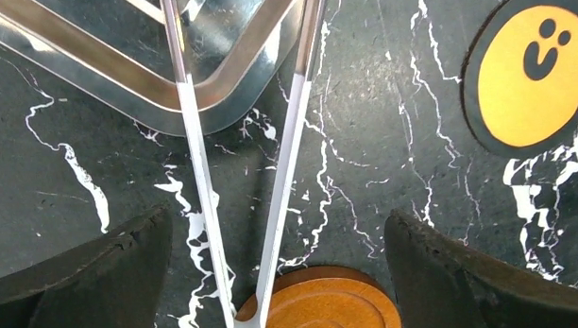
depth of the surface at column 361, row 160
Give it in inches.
8.7
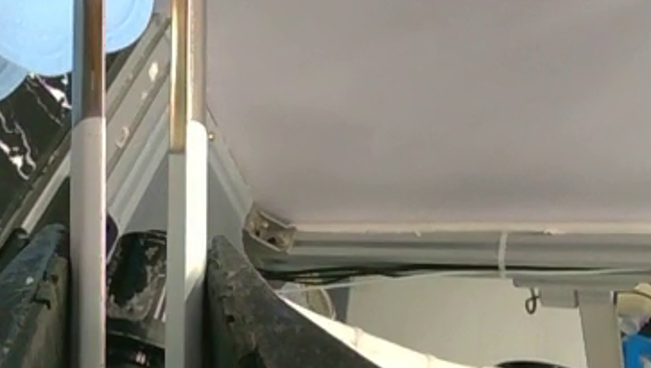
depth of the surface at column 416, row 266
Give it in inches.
31.0
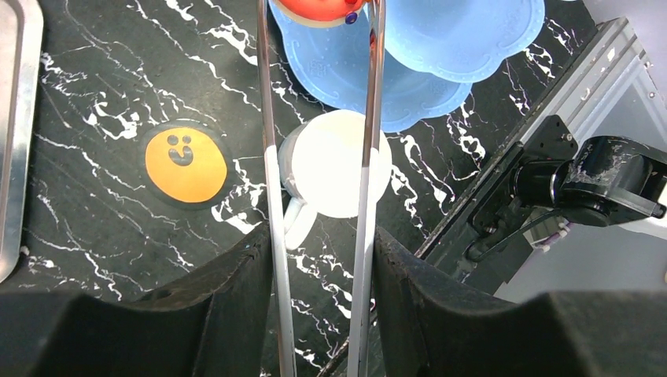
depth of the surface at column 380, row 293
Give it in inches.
4.6
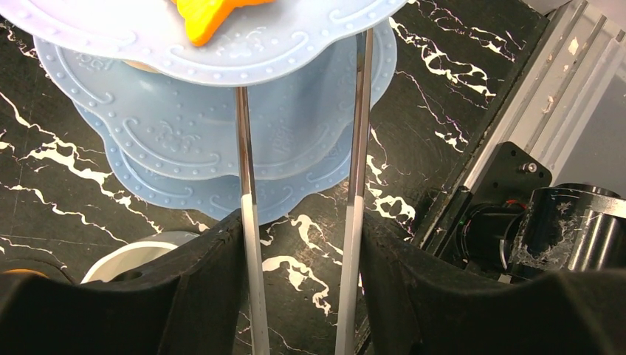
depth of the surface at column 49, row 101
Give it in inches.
10.6
